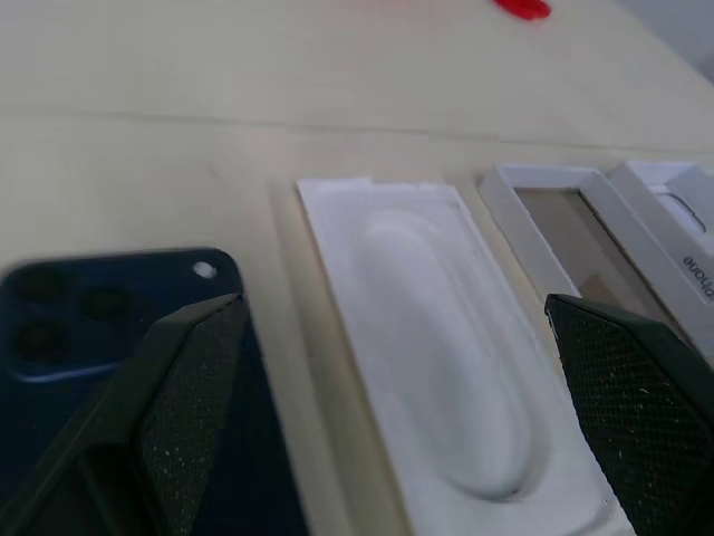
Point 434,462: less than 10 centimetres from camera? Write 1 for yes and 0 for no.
0
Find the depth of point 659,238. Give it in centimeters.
Maybe 31.1 centimetres.
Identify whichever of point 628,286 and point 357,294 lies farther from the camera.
It would be point 628,286.
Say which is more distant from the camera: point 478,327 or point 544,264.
Point 544,264, by depth.
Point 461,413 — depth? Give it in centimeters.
It's roughly 17.6 centimetres from the lens.
